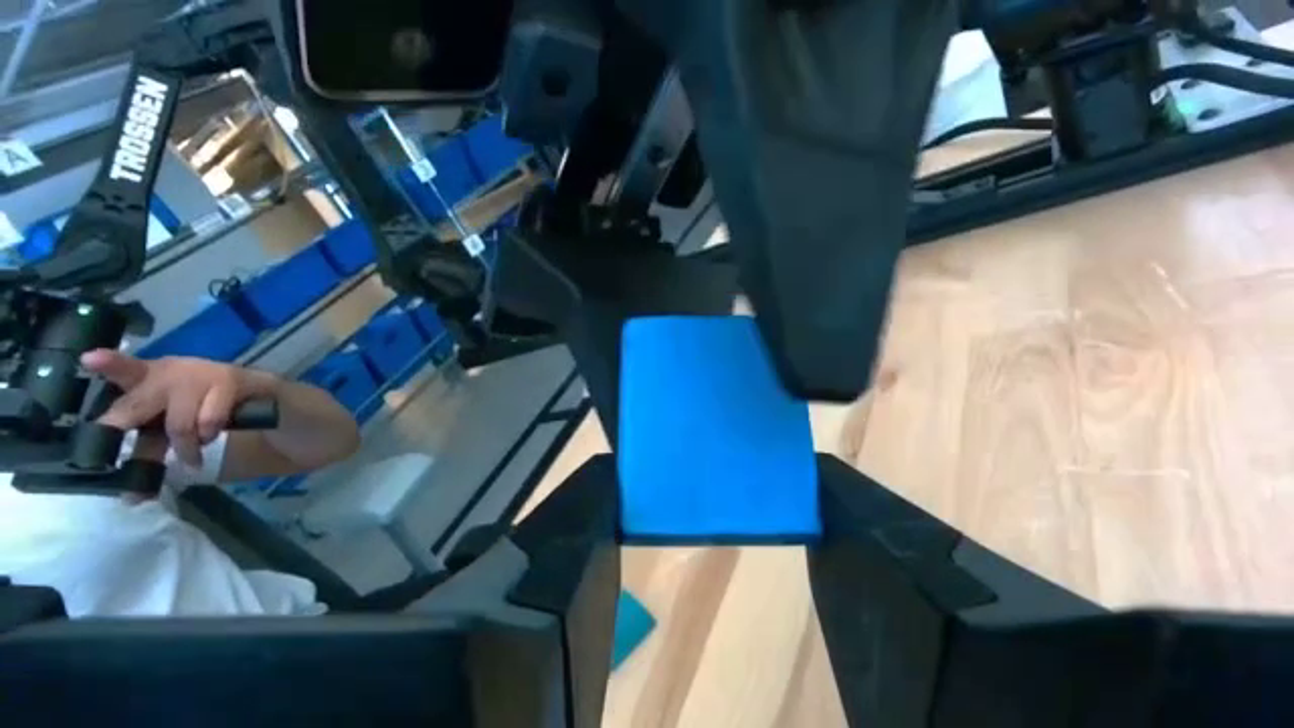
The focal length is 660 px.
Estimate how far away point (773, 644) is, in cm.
25.7
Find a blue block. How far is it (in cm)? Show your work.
Location: (716, 464)
Endpoints: (619, 430), (809, 430)
Apparent span = 809 - 619 = 190 px
Actual span ≈ 2.8 cm
Depth = focal length × actual span / apparent span = 660 × 2.8 / 190 = 9.7 cm
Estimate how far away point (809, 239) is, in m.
0.08
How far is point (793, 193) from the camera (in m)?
0.08
